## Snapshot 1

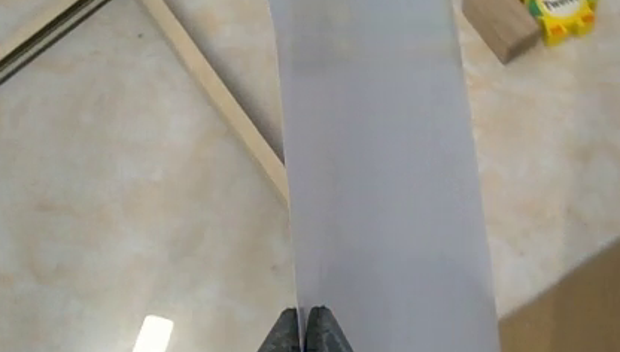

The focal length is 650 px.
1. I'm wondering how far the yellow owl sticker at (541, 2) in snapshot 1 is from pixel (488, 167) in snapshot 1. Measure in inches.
around 5.2 in
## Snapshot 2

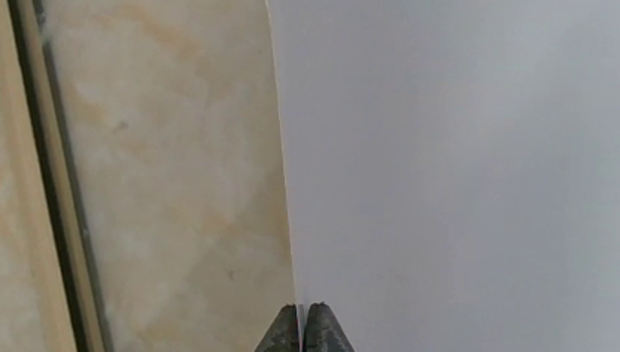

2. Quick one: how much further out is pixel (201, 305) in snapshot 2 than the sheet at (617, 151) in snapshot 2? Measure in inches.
around 1.7 in
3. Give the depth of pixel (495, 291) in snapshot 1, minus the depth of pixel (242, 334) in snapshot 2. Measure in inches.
7.4 in
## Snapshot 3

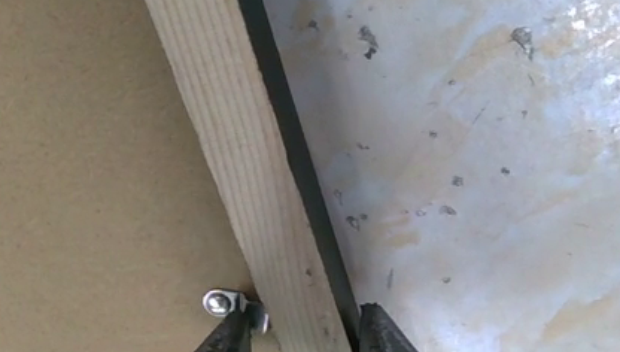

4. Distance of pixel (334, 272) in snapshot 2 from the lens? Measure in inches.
around 10.3 in
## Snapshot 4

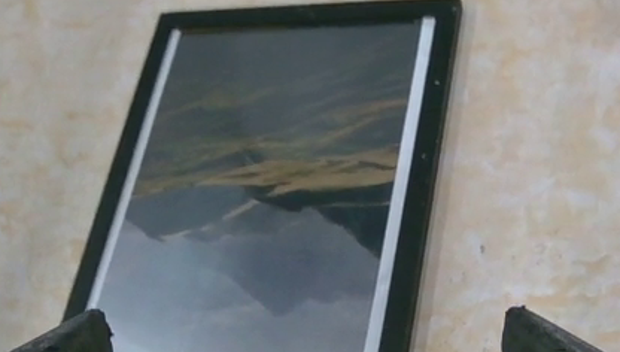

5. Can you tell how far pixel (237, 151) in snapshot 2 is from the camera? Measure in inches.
around 11.5 in
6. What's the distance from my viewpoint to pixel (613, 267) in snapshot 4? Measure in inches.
around 18.9 in
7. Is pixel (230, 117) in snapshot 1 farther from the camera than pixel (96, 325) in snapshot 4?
yes
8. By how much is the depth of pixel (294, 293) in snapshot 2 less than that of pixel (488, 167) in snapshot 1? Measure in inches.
8.7 in
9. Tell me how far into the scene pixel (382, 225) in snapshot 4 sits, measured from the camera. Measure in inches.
around 21.8 in
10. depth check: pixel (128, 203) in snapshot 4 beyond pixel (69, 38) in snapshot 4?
no
